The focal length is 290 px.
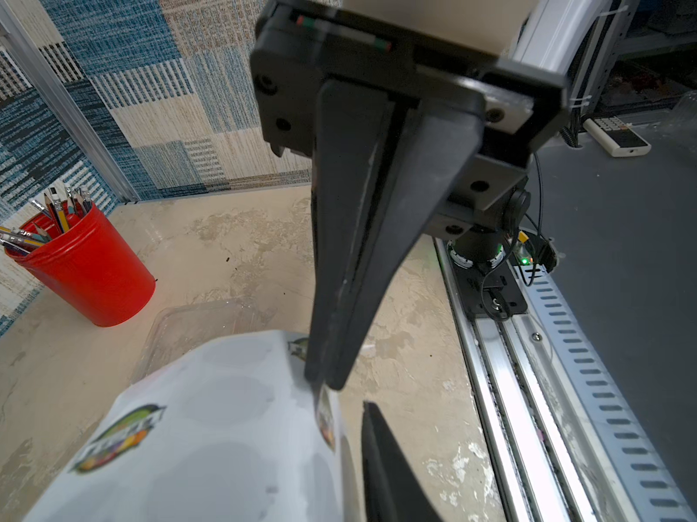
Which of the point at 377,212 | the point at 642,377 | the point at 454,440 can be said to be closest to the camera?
the point at 377,212

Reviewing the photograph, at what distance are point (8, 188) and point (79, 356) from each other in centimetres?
36.1

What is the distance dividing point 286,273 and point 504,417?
0.325m

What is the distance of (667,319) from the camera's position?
0.352m

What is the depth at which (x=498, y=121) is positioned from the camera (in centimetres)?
9.7

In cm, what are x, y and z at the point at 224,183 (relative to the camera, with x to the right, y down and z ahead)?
(-31.8, -18.5, 71.6)

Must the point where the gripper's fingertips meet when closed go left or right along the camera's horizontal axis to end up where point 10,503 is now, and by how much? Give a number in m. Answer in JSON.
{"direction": "left", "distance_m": 0.351}

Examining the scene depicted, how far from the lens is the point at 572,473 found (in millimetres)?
273

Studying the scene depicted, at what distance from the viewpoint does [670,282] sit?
1.249ft

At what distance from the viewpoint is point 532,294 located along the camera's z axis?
0.390m

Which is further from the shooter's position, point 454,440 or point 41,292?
point 41,292

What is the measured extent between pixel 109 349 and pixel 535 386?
548 mm

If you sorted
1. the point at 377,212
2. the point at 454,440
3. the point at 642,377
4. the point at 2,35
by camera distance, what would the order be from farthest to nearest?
the point at 2,35 → the point at 642,377 → the point at 454,440 → the point at 377,212

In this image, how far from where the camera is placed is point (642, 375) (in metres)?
0.317

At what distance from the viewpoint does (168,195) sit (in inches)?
29.24

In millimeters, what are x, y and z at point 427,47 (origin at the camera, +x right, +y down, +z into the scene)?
(23, -61, 89)

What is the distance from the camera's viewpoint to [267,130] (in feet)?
0.382

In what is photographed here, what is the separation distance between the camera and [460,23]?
85mm

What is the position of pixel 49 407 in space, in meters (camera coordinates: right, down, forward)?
(-0.388, 0.179, 0.356)

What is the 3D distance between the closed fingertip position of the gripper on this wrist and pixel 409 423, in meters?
0.245

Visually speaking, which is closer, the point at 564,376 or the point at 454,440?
the point at 454,440

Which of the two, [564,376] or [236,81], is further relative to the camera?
[236,81]

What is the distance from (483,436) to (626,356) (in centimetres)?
17.7

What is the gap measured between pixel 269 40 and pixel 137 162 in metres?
0.797

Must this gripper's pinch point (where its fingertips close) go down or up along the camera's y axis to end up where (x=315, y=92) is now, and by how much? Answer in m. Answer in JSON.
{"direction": "up", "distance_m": 0.099}

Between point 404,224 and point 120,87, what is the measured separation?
0.760m

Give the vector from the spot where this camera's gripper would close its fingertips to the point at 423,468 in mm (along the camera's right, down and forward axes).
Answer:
(75, 132, 185)
